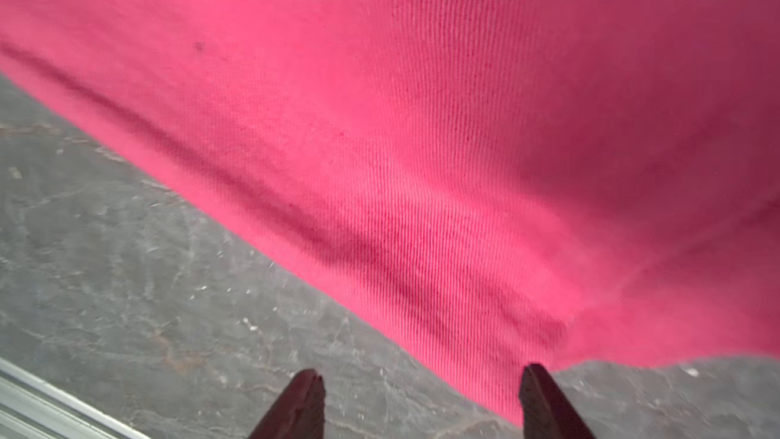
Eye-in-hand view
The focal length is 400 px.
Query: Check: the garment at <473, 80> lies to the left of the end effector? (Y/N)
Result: N.
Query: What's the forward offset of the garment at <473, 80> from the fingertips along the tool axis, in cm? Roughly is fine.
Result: 6
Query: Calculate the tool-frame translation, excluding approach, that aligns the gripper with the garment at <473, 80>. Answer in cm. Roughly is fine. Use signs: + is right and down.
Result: (2, -6)
